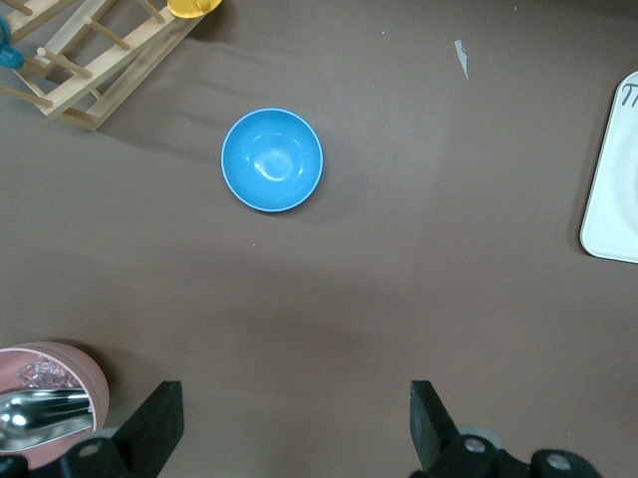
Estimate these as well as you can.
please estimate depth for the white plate 56.1 centimetres
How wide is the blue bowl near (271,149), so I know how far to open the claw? 13.3 centimetres
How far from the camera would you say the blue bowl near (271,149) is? 53.9 centimetres
